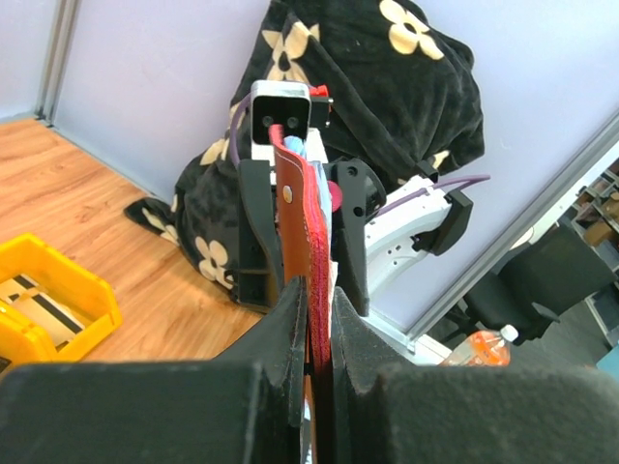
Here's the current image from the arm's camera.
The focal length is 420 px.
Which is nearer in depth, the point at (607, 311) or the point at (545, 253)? The point at (545, 253)
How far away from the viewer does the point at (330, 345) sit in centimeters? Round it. About 10 centimetres
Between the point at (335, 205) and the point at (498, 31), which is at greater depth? The point at (498, 31)
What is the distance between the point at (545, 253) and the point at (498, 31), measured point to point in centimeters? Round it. About 228 centimetres
